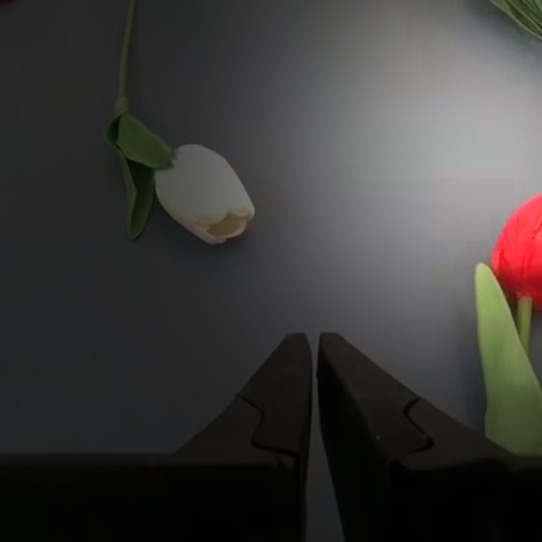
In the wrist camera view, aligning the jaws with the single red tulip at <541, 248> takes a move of 8.3 centimeters right and 0.5 centimeters up.
